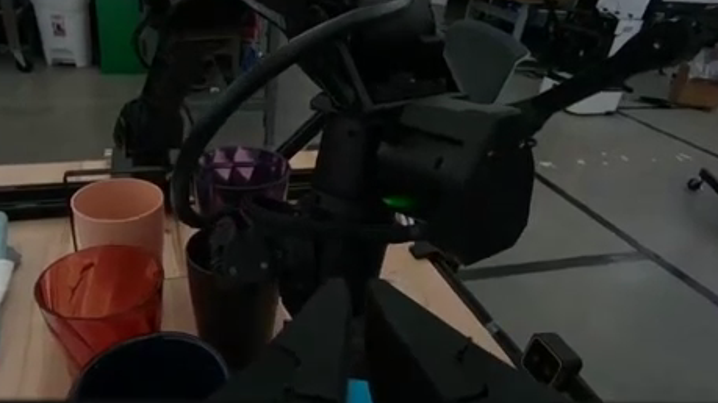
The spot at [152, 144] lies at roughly 0.7 m from the camera.
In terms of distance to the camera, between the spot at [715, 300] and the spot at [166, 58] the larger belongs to the spot at [715, 300].
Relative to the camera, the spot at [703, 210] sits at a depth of 3.1 m.
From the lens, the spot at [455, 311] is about 0.6 m away.
